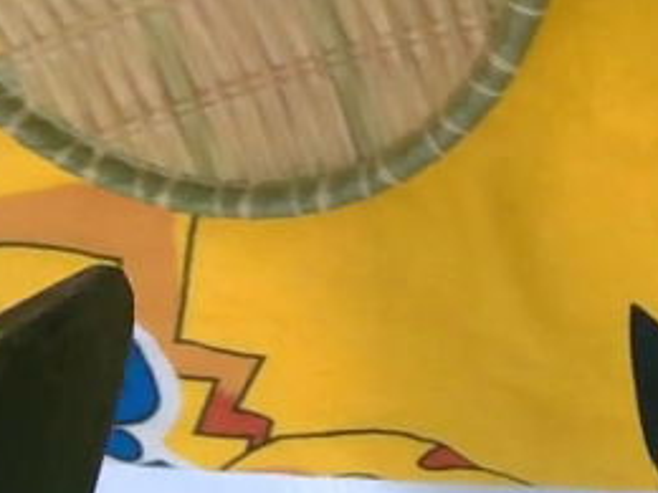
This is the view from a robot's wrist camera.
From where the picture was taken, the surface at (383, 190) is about 24 centimetres away.
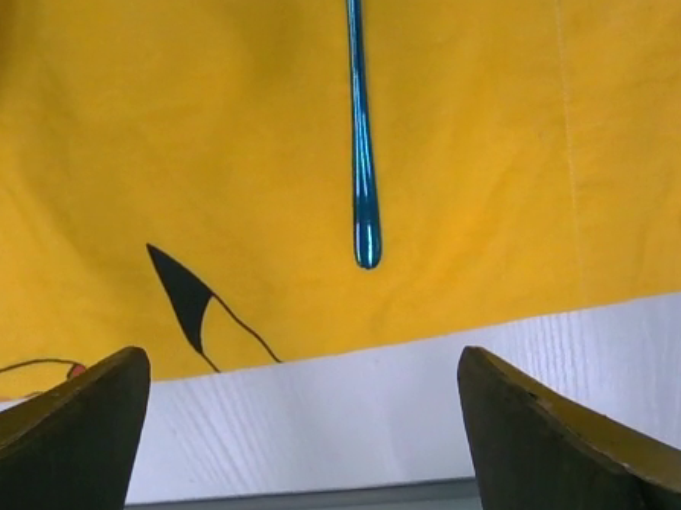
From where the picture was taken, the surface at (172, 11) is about 20 centimetres away.
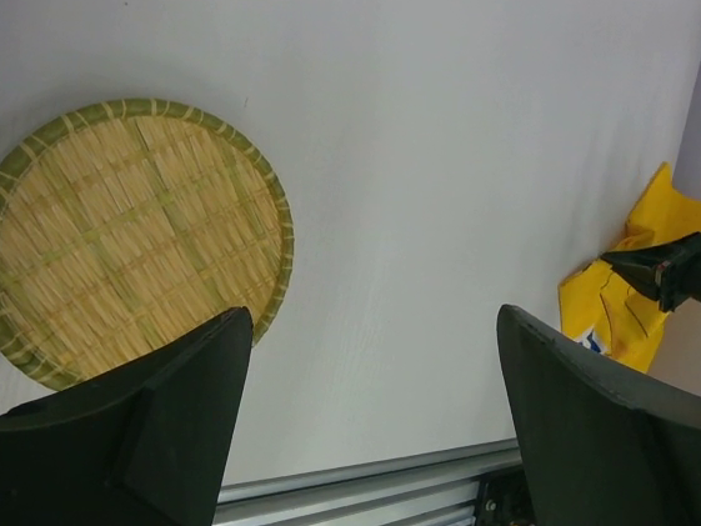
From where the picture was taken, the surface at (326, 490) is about 43 centimetres away.
